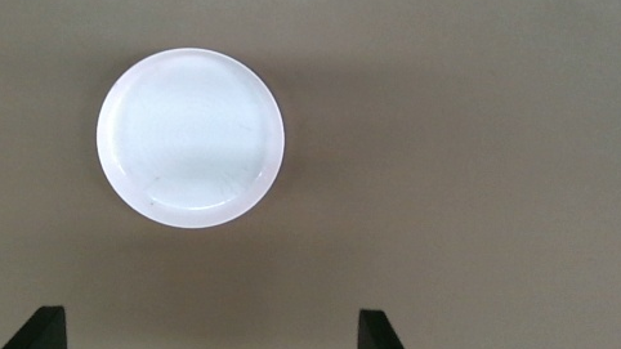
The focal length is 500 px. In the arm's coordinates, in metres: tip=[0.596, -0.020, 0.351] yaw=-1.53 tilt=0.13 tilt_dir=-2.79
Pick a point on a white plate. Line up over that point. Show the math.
White plate: pixel (190, 125)
Spot straight below the gripper: (220, 116)
Error right in the picture ≈ -0.031 m
Error up in the picture ≈ -0.009 m
Picture right, in the arm's axes = (cos(yaw), sin(yaw)) = (cos(-1.53), sin(-1.53)) = (0.041, -0.999)
Picture up, in the arm's axes = (-sin(yaw), cos(yaw)) = (0.999, 0.041)
Move = error right * picture right + error up * picture up = -0.031 * (0.041, -0.999) + (-0.009) * (0.999, 0.041) = (-0.010, 0.031) m
New position = tip + move = (0.596, -0.020) + (-0.010, 0.031) = (0.586, 0.011) m
Distance to move = sqrt((-0.010)^2 + 0.031^2) = 0.033 m
Lined up to begin with (within 0.02 m)? 0.033 >= 0.02, so no
